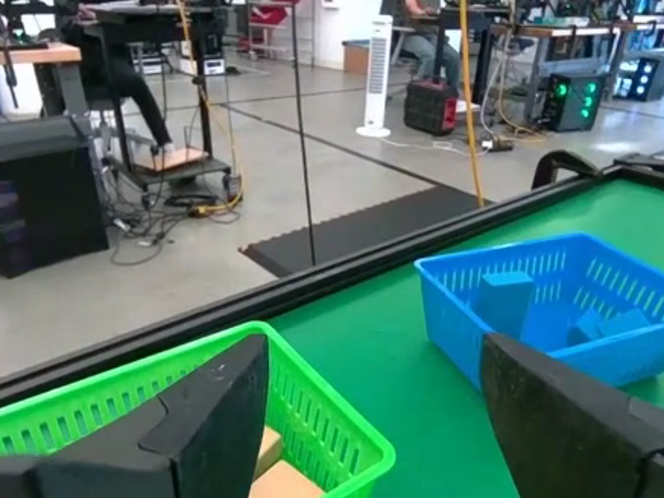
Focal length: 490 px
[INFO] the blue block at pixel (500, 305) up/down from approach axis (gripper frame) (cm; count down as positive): 6
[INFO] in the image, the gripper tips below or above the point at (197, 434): above
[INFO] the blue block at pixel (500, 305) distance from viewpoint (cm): 30
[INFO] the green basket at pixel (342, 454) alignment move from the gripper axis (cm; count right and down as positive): 0, 9
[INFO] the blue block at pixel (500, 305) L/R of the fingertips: right
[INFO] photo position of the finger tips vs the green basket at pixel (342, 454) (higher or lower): higher
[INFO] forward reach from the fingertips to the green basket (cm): 8
